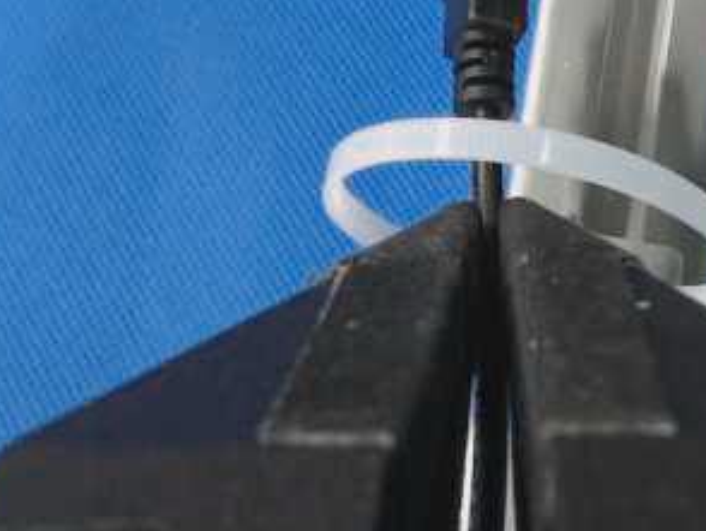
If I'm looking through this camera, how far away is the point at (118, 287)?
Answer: 24.3 centimeters
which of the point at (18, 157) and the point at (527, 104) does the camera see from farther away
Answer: the point at (18, 157)
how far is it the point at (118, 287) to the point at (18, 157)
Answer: 2.8 centimeters
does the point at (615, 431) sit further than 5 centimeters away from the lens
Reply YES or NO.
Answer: YES
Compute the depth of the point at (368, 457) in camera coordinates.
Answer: 9.3 centimeters
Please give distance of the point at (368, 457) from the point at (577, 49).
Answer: 13.8 centimeters
